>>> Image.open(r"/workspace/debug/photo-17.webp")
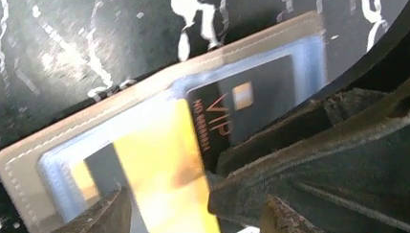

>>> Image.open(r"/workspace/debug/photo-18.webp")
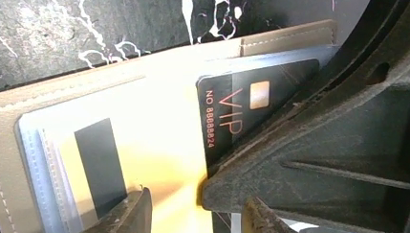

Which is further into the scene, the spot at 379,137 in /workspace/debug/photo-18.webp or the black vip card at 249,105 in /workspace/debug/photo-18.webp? The black vip card at 249,105 in /workspace/debug/photo-18.webp is the more distant one.
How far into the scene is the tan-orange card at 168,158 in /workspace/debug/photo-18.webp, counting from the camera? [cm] Depth: 16 centimeters.
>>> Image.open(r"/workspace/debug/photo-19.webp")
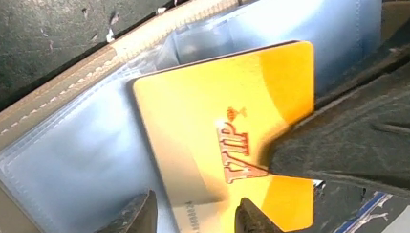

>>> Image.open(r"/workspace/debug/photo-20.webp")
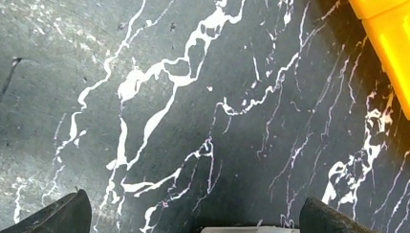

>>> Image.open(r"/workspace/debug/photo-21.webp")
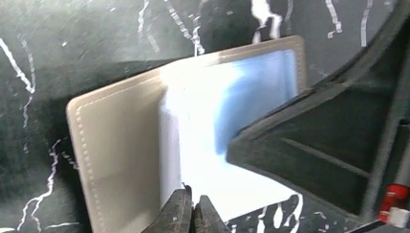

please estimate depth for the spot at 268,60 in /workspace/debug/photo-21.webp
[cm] 24 centimeters.
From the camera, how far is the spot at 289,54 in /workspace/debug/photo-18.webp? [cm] Roughly 19 centimeters from the viewpoint.
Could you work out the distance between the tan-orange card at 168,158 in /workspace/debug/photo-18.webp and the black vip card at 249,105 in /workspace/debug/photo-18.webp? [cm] My estimate is 4 centimeters.
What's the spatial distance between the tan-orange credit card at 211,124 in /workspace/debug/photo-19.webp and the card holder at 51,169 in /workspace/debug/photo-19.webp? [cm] Estimated: 5 centimeters.
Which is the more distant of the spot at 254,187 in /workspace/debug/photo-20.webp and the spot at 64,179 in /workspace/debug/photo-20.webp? It would be the spot at 254,187 in /workspace/debug/photo-20.webp.
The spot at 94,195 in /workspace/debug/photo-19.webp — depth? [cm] Estimated at 13 centimeters.
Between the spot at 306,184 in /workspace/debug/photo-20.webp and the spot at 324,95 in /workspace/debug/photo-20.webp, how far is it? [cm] It's about 8 centimeters.
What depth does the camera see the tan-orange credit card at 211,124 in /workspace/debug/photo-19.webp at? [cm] Roughly 13 centimeters from the viewpoint.
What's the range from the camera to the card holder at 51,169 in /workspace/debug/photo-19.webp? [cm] I'd say 12 centimeters.
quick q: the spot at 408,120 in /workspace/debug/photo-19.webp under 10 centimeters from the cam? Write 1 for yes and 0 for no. 0
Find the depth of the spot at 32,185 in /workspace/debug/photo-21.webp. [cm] It's roughly 20 centimeters from the lens.
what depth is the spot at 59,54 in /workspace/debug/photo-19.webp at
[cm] Somewhere near 11 centimeters.
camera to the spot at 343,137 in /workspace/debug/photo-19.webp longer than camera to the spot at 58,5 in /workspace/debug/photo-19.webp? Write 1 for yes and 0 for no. 1
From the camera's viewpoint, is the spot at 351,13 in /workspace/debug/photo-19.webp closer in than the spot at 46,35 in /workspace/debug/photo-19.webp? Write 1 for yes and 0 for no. 0
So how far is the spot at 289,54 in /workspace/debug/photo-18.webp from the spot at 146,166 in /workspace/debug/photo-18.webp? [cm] Around 8 centimeters.
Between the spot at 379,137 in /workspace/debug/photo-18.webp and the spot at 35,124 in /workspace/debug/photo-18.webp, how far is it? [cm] Close to 12 centimeters.
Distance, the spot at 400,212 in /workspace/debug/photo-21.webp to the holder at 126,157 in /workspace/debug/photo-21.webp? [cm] About 13 centimeters apart.
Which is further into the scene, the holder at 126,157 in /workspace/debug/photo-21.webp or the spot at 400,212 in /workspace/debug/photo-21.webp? The holder at 126,157 in /workspace/debug/photo-21.webp is deeper.
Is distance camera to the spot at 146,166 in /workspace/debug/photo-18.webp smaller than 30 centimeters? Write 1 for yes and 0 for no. 1
